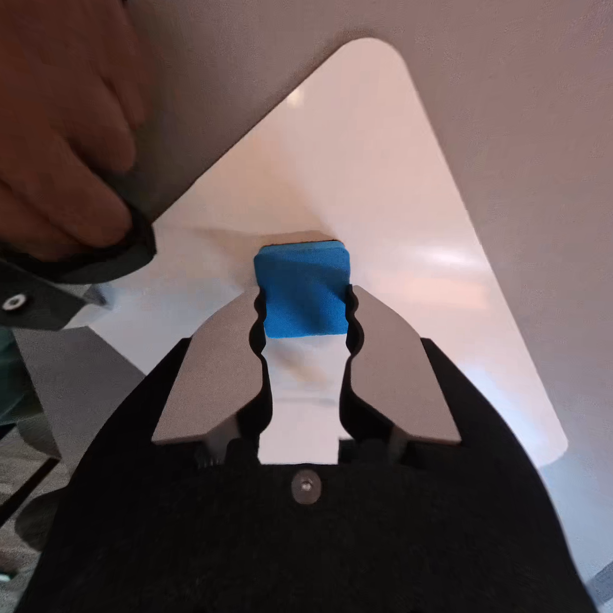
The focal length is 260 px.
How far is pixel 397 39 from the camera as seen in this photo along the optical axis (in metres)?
0.111

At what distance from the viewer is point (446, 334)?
6.65 inches

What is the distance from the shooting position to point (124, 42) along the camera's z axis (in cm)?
8.3

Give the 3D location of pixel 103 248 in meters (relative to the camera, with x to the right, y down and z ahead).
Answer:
(-0.075, -0.021, 0.095)

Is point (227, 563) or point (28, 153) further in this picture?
point (28, 153)

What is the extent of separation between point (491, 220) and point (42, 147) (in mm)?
185

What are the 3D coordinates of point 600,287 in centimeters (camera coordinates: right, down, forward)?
(17.5, -1.1, 15.3)

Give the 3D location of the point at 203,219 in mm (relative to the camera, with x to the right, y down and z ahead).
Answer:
(-57, -49, 144)

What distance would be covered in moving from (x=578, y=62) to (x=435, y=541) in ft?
0.615

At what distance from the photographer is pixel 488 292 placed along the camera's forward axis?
15.6cm

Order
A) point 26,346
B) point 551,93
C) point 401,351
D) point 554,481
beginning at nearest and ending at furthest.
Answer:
point 401,351
point 551,93
point 26,346
point 554,481

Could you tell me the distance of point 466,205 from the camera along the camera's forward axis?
13.7 centimetres

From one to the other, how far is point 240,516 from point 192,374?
0.043 metres

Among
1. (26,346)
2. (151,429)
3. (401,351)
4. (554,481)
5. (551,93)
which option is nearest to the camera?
(151,429)

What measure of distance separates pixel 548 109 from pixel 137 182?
0.671 feet

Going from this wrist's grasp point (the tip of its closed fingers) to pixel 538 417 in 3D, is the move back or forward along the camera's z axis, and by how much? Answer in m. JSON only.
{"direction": "forward", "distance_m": 0.052}

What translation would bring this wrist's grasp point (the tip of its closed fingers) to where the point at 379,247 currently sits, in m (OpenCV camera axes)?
(0.042, -0.026, 0.003)

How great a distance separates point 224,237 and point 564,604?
6.41 inches

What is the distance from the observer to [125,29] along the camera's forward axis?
0.082m

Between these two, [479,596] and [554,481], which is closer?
[479,596]

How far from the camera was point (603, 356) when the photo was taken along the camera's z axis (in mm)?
172

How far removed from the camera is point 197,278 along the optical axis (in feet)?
0.520

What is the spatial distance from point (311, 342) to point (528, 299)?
137 millimetres

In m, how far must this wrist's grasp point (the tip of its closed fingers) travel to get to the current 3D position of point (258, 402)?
0.082

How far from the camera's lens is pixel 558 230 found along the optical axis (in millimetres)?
140

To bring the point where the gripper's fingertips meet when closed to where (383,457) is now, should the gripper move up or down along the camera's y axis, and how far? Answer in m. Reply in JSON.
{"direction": "down", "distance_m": 0.042}

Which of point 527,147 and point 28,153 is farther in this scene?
point 527,147
